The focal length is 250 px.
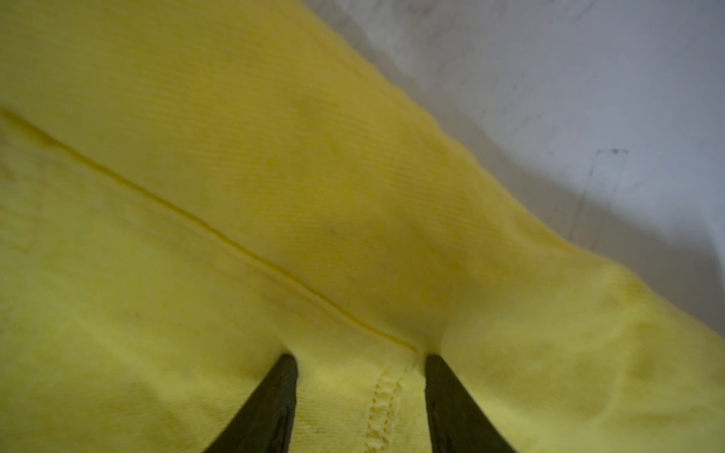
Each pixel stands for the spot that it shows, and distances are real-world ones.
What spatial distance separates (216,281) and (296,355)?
0.035 m

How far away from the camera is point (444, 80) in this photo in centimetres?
7.0

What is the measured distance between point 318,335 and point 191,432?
0.187ft

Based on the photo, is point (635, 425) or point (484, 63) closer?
point (484, 63)

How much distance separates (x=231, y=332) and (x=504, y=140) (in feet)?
0.331

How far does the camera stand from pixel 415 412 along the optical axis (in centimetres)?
10.0

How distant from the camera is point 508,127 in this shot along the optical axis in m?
0.076

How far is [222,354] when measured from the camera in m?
0.082

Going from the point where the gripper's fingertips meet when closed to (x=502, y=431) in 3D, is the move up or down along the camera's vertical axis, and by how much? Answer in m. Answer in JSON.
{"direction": "down", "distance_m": 0.028}

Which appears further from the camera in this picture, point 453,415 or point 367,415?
point 367,415

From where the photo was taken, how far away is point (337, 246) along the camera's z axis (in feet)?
0.237

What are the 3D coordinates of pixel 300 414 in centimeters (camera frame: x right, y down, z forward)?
(-2.3, 6.7, 9.5)

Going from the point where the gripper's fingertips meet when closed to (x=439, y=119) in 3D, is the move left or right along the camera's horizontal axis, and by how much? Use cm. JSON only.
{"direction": "right", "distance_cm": 2.2}

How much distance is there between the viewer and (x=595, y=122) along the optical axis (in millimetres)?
78

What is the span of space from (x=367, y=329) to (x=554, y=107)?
0.282 ft

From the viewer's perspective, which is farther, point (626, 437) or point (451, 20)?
point (626, 437)

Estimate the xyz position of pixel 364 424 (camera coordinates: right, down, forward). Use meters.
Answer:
(0.001, 0.072, 0.098)

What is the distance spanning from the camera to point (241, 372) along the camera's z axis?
3.37 inches

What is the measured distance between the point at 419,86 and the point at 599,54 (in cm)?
5.2

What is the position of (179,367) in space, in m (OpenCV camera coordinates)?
(-0.059, 0.043, 0.082)

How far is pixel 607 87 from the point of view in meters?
0.075

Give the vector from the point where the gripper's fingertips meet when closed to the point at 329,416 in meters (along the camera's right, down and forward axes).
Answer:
(-0.012, 0.018, 0.001)

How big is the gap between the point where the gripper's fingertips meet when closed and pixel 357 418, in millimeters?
19

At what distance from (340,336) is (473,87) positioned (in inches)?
3.20

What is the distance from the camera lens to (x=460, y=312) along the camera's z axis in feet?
0.266
